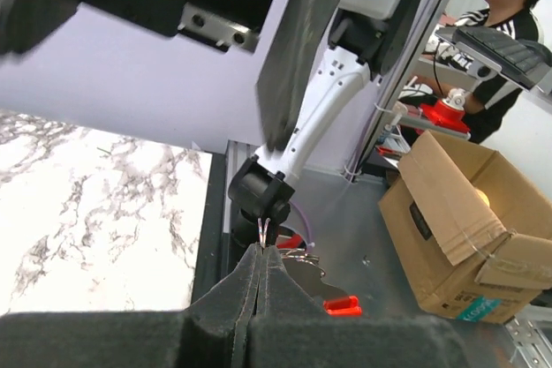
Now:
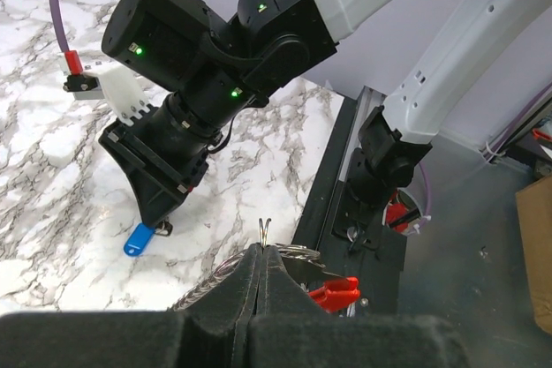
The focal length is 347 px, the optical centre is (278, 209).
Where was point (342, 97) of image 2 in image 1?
[210, 154]
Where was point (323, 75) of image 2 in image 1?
[187, 137]
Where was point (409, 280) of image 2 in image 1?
hidden
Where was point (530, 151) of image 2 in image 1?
[378, 165]
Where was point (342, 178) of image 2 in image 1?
[226, 230]
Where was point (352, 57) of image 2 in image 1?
[210, 117]
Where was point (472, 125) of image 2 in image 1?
[328, 154]
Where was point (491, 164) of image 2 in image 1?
[353, 183]
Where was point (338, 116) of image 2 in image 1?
[210, 172]
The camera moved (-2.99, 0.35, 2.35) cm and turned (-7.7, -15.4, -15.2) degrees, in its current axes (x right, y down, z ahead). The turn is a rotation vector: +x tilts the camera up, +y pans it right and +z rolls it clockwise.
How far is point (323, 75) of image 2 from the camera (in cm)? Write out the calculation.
Match in image 1: (187, 137)
Lens distortion: small
With the camera's turn undone = (187, 137) rotated by (7.7, 15.4, 15.2) degrees = (308, 80)
Shift in x = 308 - 323 = -15 px
Pixels from centre = 308 - 278 = 30 px
Depth = (focal length · move right - pixels from centre · move ahead) / shift = (347 · (-2.99) - 30 · 2.35) / (-15) = (-1037.53 - 70.5) / (-15) = -1108.03 / (-15) = 73.9 cm
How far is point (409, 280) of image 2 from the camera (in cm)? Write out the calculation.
Match in image 1: hidden, so can't triangulate
Depth ≈ 48.3 cm
